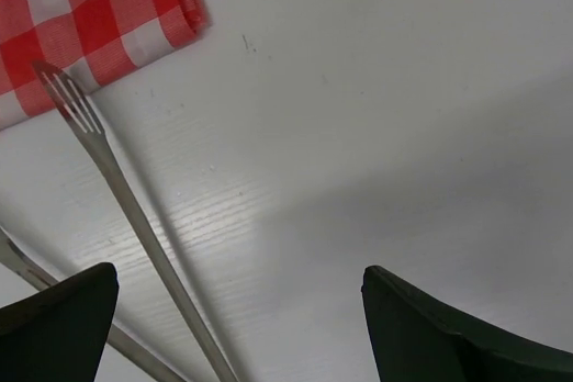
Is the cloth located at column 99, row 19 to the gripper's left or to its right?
Left.

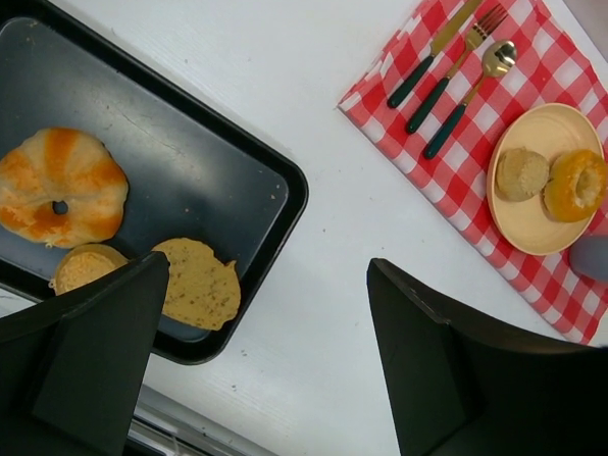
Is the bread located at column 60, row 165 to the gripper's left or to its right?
Left.

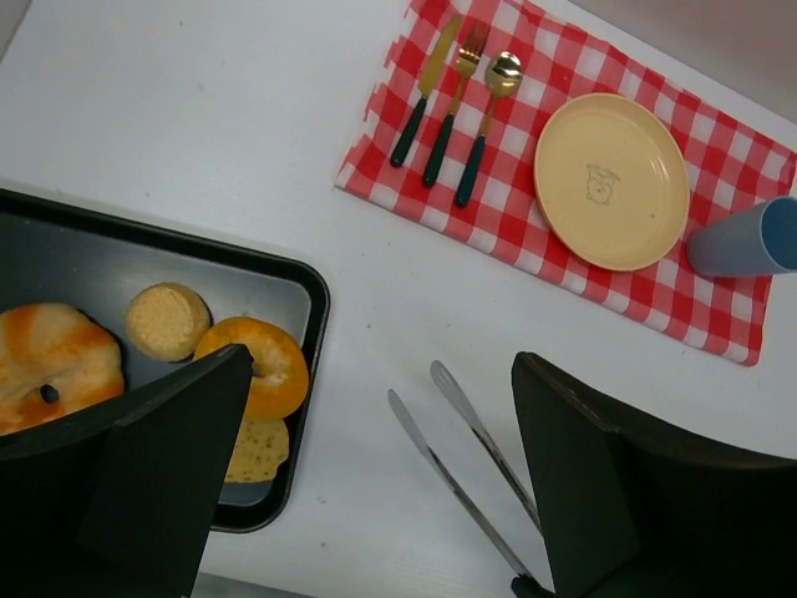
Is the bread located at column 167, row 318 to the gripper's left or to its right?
Left.

